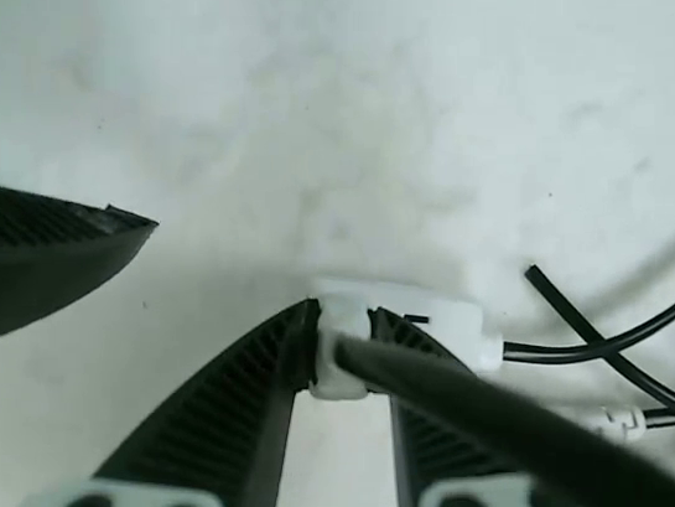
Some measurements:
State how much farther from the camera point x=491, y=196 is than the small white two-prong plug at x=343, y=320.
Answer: 54mm.
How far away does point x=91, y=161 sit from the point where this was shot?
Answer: 179mm.
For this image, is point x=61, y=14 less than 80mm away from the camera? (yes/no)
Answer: No.
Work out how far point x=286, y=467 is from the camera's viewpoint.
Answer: 164mm.
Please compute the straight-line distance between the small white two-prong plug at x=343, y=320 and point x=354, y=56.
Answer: 103mm.
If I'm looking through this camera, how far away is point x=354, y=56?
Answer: 189mm.
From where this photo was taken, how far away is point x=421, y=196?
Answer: 181mm.
